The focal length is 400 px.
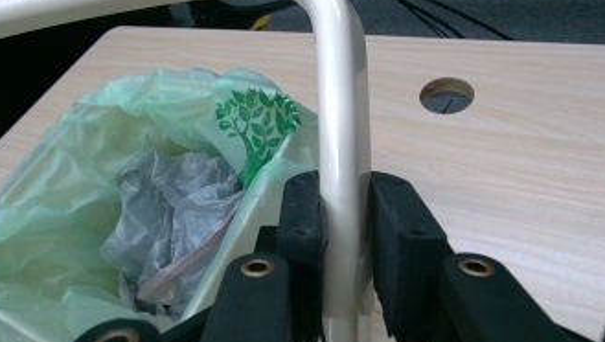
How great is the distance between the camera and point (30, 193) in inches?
9.39

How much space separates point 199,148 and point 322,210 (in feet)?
0.649

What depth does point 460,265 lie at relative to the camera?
0.070m

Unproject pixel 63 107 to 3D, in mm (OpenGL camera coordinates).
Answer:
(-326, 86, -550)

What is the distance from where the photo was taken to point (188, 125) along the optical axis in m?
0.252

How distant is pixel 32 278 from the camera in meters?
0.236

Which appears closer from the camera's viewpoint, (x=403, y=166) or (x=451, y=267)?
(x=451, y=267)

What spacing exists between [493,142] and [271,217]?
0.238 m

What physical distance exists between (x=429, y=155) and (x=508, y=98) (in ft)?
0.311

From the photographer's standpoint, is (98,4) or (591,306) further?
(591,306)

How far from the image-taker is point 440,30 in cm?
139.1

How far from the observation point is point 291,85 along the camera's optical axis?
0.452 meters

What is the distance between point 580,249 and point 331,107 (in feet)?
0.857

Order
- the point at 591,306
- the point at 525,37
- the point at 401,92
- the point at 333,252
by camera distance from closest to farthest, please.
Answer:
the point at 333,252 < the point at 591,306 < the point at 401,92 < the point at 525,37

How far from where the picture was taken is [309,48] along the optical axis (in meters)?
0.484

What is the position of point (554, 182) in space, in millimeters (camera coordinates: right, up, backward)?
(194, -9, -302)

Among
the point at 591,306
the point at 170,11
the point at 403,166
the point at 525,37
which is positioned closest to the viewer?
the point at 591,306

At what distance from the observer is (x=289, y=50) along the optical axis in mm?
492

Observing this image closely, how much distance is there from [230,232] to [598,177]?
28.2 cm

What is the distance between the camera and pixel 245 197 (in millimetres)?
187

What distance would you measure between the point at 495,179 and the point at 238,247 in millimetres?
234

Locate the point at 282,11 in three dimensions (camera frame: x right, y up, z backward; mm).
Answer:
(-86, 687, -1738)

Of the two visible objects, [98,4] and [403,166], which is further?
[403,166]
